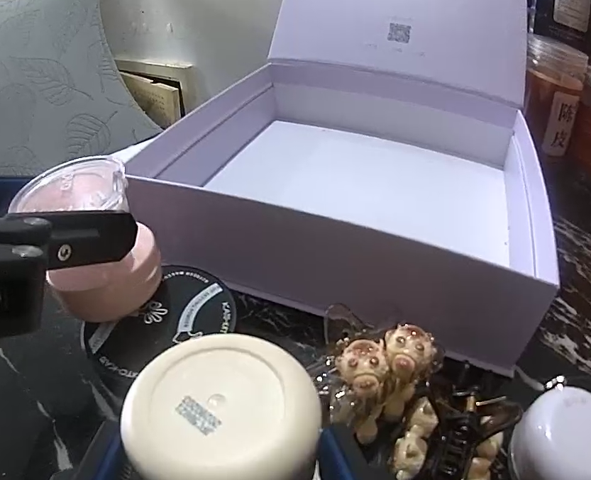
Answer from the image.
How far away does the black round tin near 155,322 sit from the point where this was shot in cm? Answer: approximately 17.1 centimeters
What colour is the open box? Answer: The open box is pale purple.
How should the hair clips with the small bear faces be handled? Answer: Grasp them gently, avoiding excessive pressure.
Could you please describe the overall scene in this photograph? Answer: An open, empty box stands on a dark, marbled surface, surrounded by small round containers and decorative hair clips. Part of a black gripper is visible at the left, near a pink container with a clear top. Leaf-patterned material appears in the background on the left, and a jar with a label bearing Chinese characters stands on the right.
